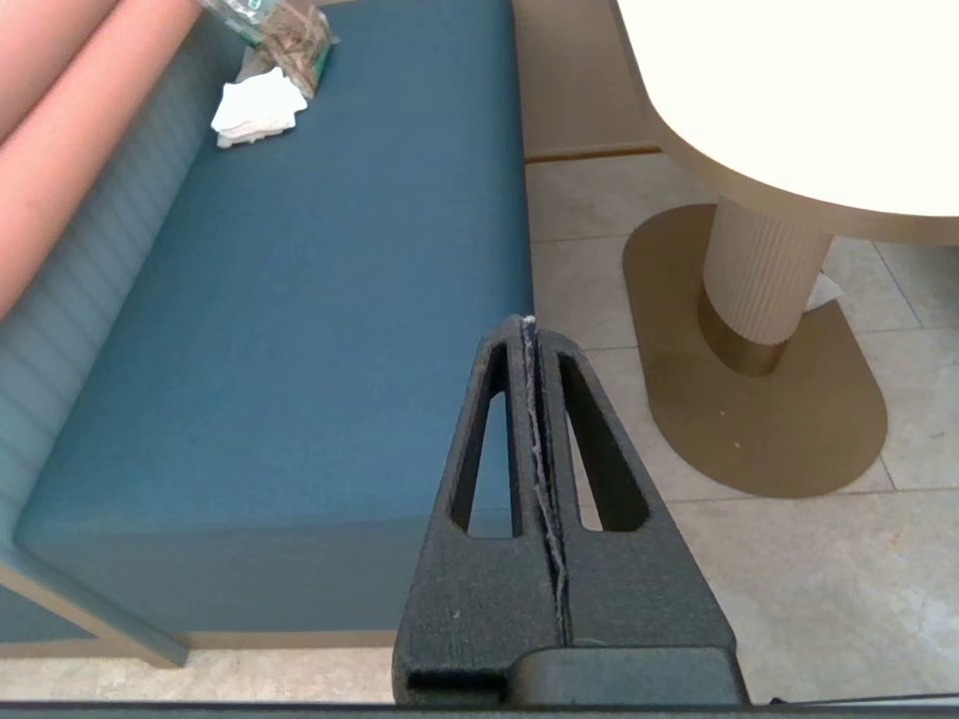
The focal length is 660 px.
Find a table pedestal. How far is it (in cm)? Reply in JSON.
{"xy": [767, 402], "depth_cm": 113.6}
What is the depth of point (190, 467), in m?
0.654
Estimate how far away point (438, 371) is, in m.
0.686
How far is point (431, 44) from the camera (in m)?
1.170
